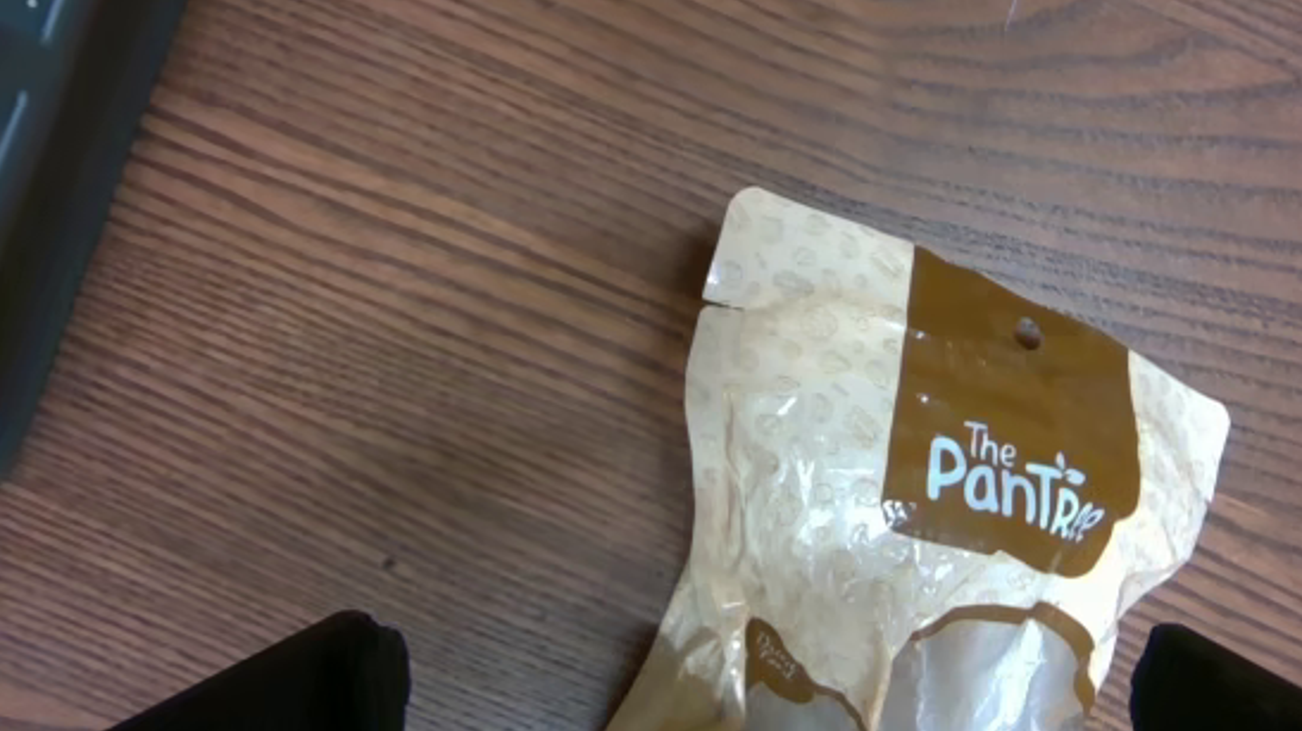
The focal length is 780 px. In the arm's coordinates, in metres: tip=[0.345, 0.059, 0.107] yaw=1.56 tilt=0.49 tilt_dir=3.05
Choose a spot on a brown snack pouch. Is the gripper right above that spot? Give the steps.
Brown snack pouch: at (958, 458)
Spot straight below the gripper: (742, 558)
Gap right in the image ~ 0.044 m
Gap up in the image ~ 0.021 m
Image right, in the arm's axes = (cos(yaw), sin(yaw)) = (cos(1.56), sin(1.56)) = (0.011, 1.000)
Image up, in the arm's axes = (-sin(yaw), cos(yaw)) = (-1.000, 0.011)
Move = gap right * image right + gap up * image up = 0.044 * (0.011, 1.000) + 0.021 * (-1.000, 0.011) = (-0.021, 0.044) m
Goal = tip + move = (0.345, 0.059) + (-0.021, 0.044) = (0.324, 0.103) m
Length of the move = sqrt((-0.021)**2 + 0.044**2) = 0.049 m
Lined up (within 0.02 m)? 0.049 >= 0.02, so no
